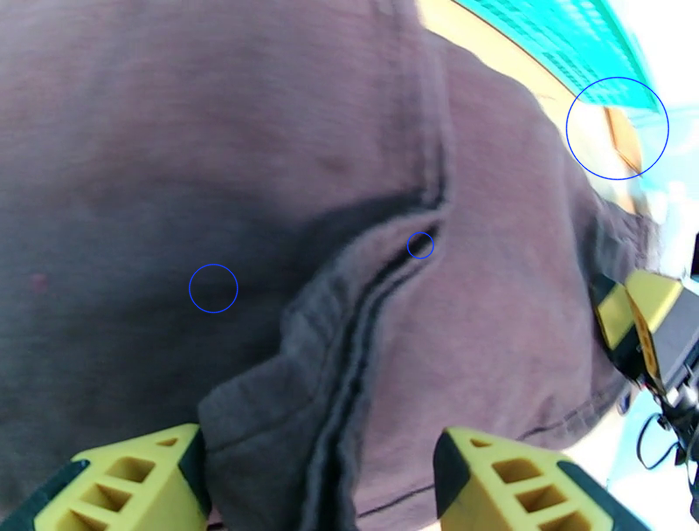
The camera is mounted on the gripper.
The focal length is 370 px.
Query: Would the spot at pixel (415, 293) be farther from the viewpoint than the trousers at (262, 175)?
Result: Yes.
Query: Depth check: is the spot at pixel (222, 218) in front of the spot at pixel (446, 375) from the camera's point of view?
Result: Yes.
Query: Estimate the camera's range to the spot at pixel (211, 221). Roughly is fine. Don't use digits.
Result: Ten centimetres.
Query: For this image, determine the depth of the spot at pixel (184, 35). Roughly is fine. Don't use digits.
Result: Ten centimetres.
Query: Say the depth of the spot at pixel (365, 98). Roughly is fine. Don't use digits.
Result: Thirteen centimetres.
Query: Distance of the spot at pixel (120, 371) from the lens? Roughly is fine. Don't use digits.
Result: Nine centimetres.
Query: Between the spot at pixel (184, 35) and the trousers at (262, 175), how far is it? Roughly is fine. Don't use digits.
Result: Six centimetres.
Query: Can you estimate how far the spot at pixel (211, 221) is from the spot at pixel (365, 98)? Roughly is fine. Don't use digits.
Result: Seven centimetres.
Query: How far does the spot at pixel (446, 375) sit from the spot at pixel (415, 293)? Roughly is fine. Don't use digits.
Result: Four centimetres.
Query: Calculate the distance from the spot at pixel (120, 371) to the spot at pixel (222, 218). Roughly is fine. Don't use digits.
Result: Six centimetres.
